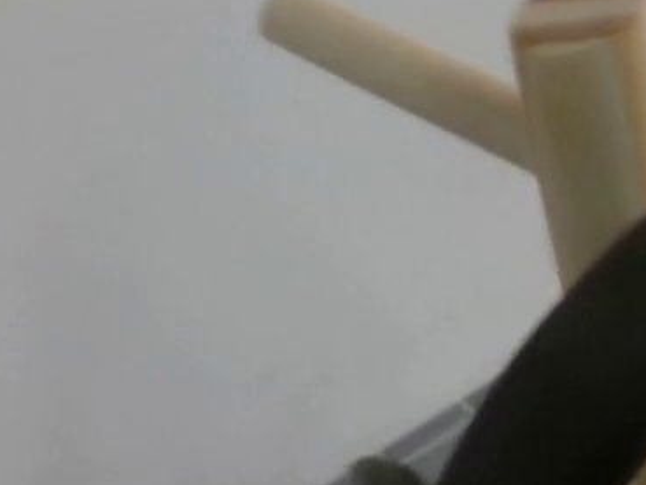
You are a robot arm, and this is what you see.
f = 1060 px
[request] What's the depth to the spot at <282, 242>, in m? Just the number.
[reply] 0.489
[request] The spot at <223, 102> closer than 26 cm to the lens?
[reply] no
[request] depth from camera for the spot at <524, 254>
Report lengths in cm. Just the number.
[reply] 55.1
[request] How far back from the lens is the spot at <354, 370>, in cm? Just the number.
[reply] 53.6
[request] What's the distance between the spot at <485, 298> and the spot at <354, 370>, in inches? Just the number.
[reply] 3.0
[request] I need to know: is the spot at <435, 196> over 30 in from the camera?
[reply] no
